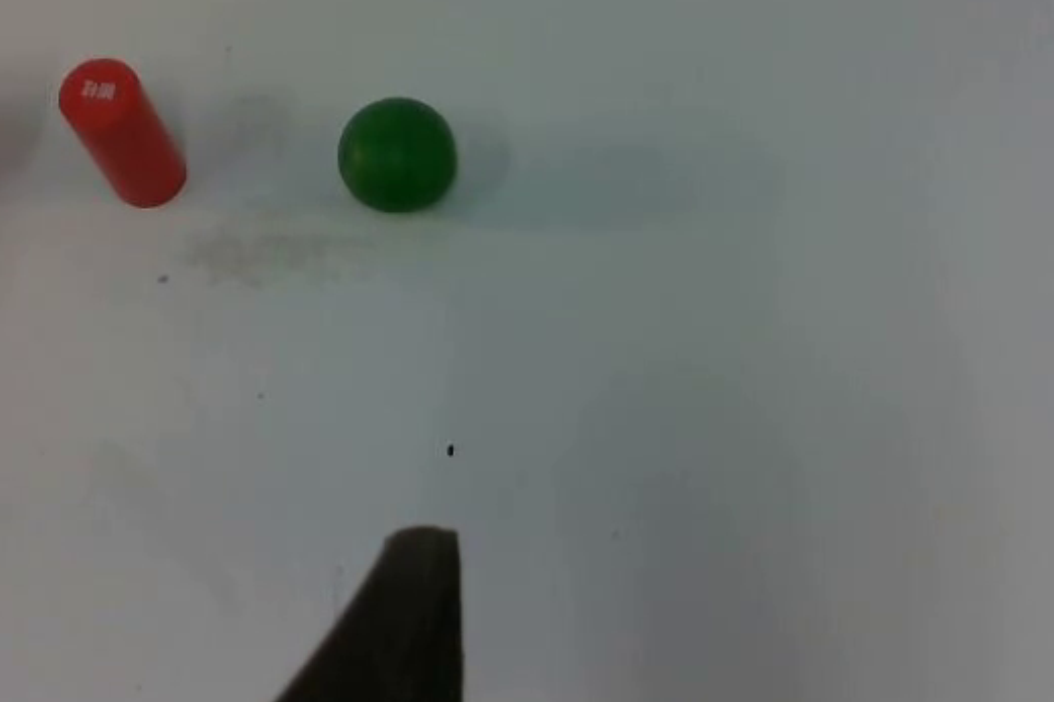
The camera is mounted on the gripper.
Operator: Which side is the red cylinder on compared to the green ball in the image, right or left?
Options: left | right
Robot: left
Operator: Does the green ball have a width smaller than 90 millimeters?
Options: No | Yes
Robot: Yes
Operator: In this gripper camera view, is the red cylinder narrow enough to fit between fingers that open to 10 millimeters?
Options: No | Yes
Robot: No
